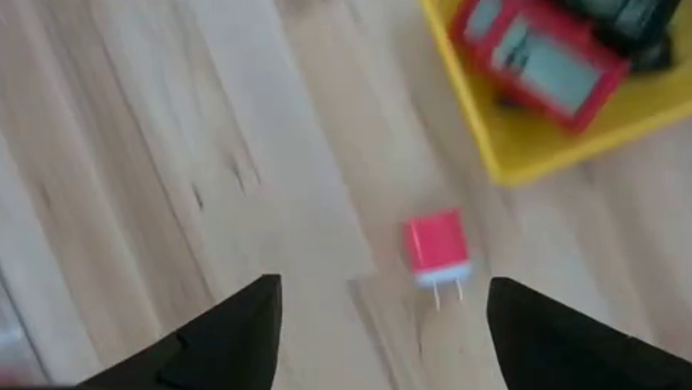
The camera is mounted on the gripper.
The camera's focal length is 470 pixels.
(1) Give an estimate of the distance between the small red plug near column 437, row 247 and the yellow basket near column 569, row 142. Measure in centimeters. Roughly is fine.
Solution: approx 8 centimeters
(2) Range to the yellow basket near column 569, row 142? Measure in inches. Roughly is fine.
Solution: Roughly 9 inches.
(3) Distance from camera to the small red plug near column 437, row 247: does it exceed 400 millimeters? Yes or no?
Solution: No.
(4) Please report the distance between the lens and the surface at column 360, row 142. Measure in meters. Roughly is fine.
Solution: Roughly 0.27 meters from the viewpoint.
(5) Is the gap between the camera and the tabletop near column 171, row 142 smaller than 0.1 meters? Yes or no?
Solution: No.
